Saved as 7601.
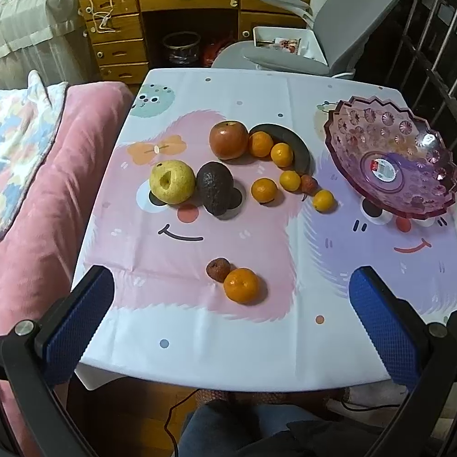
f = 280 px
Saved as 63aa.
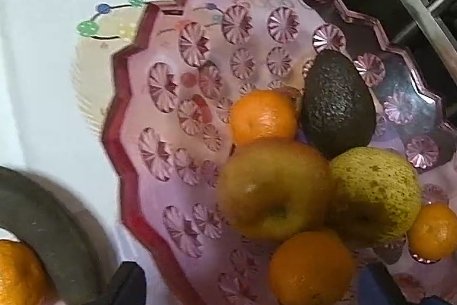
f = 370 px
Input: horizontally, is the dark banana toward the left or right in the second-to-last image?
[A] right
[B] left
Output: A
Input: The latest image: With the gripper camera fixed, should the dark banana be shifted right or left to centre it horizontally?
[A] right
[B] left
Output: A
